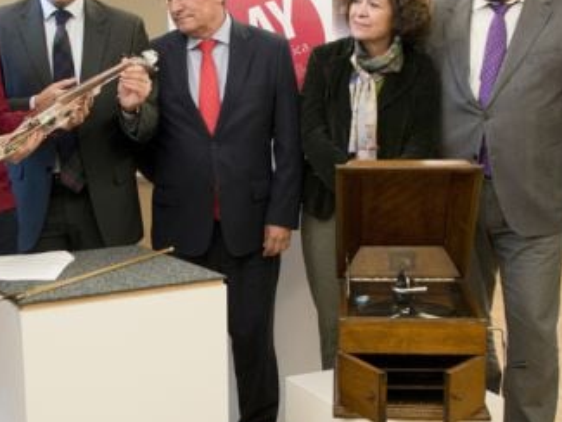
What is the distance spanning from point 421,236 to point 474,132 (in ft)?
1.30

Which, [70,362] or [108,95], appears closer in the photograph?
[70,362]

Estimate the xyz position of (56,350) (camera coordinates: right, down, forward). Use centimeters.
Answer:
(-48, 30, 203)

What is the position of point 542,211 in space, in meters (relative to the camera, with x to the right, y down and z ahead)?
(0.77, 0.00, 2.91)

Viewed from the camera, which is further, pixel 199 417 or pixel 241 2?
pixel 241 2

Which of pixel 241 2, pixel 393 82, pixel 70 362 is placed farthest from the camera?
pixel 241 2

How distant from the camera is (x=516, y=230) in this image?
2.91 metres

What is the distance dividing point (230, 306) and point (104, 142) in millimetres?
681

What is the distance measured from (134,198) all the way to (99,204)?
5.5 inches

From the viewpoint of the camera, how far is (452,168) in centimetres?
247

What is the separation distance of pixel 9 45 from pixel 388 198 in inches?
45.4

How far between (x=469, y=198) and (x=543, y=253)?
1.62ft

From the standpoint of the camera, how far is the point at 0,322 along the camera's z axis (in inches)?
83.1

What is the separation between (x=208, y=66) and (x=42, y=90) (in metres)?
0.53

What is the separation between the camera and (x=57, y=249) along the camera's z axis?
2.72m

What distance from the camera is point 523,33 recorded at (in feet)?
9.38

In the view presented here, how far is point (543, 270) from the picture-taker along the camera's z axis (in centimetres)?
294

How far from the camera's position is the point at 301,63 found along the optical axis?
3.71 m

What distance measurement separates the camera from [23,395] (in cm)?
203

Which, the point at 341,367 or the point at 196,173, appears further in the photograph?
the point at 196,173

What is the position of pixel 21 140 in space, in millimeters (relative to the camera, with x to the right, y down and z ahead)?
(-622, -168, 2276)

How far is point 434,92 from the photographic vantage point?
2.91 metres

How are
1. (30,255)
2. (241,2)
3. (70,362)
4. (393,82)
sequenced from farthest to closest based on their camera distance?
(241,2) → (393,82) → (30,255) → (70,362)
